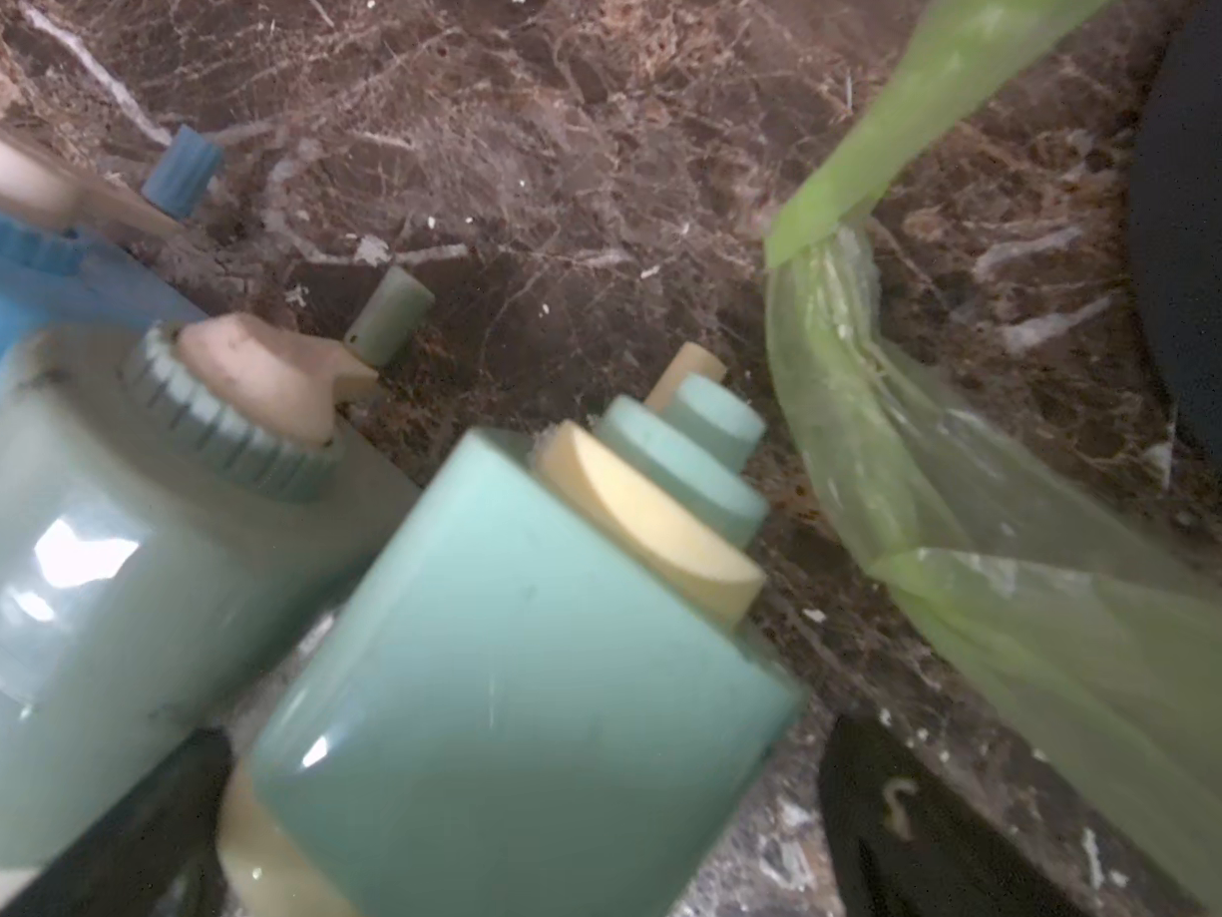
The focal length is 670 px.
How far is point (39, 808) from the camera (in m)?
0.084
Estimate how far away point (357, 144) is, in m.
0.172
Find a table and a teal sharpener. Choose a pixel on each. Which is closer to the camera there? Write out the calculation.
Table: pixel (515, 40), depth ≈ 16.9 cm
Teal sharpener: pixel (515, 610), depth ≈ 7.9 cm
Compare the depths: 7.9 < 16.9
Answer: teal sharpener
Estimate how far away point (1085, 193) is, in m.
0.149
